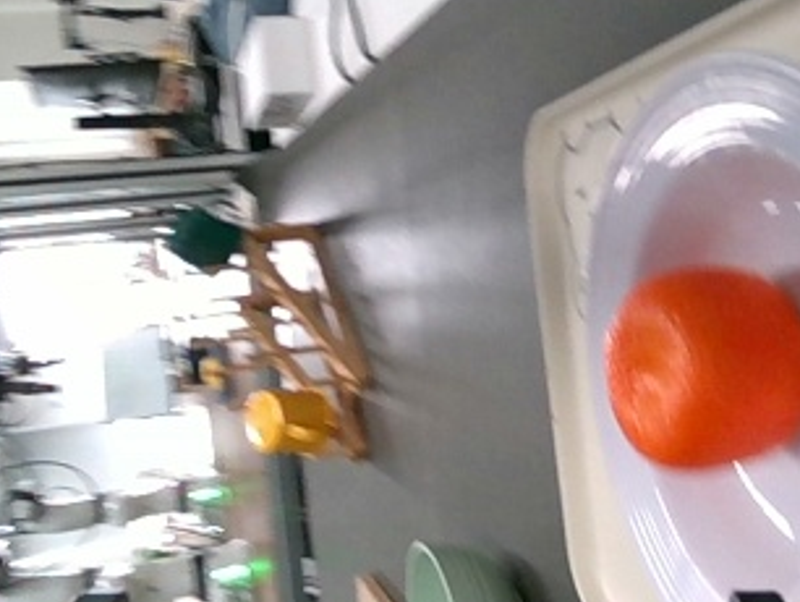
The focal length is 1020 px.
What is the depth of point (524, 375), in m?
0.61
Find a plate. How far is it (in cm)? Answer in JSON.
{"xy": [751, 166], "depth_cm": 34.4}
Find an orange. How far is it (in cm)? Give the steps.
Pixel: (712, 354)
Endpoints: (697, 267), (728, 458)
Size in pixels = √((728 - 697)² + (458 - 267)²) = 193 px
Actual size ≈ 6.2 cm
Depth = focal length · actual size / size in pixels = 1020 · 6.2 / 193 = 32.8 cm
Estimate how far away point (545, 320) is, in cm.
55.0
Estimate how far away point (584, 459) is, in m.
0.53
